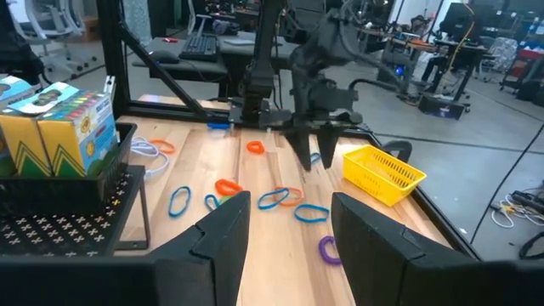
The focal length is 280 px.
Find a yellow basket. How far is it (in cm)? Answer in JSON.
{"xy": [378, 164], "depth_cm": 66.6}
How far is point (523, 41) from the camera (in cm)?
467.3
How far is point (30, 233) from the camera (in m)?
0.231
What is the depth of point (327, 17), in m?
0.389
